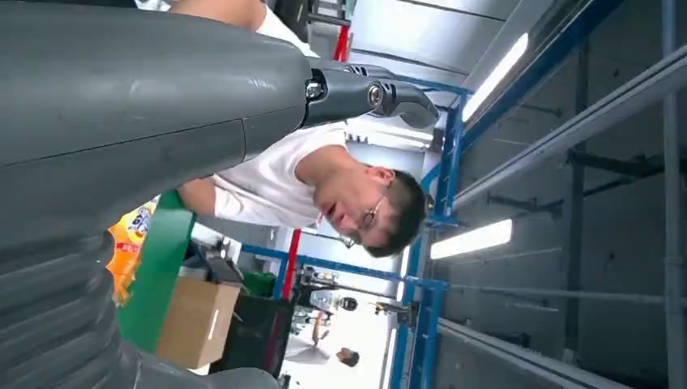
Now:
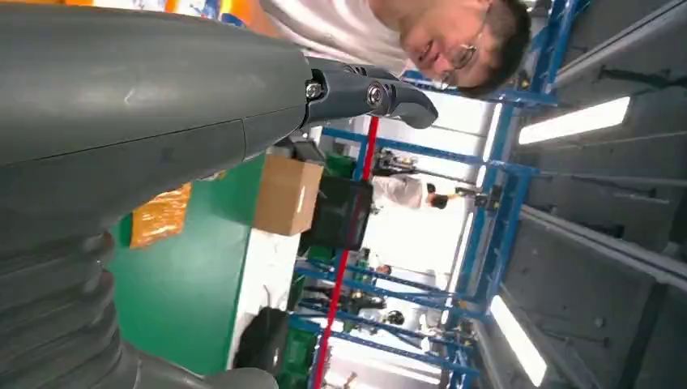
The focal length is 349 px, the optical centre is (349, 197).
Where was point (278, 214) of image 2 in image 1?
[186, 343]
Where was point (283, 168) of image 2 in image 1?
[195, 291]
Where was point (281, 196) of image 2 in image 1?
[191, 322]
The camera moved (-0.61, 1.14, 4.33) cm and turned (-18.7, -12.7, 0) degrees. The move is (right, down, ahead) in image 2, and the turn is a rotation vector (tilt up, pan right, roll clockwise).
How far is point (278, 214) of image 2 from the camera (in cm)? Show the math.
In image 1: (186, 343)
Lens distortion: small
Without the rotation = (186, 343) rotated by (18.7, 12.7, 0) degrees = (281, 216)
Shift in x = 281 - 278 = 3 px, too small to triangulate
Depth by eye: about 96.4 cm
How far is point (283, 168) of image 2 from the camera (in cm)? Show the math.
In image 1: (195, 291)
Lens distortion: small
Without the rotation = (195, 291) rotated by (18.7, 12.7, 0) degrees = (284, 172)
Shift in y = 172 - 168 = 4 px, too small to triangulate
Depth by eye: about 95.5 cm
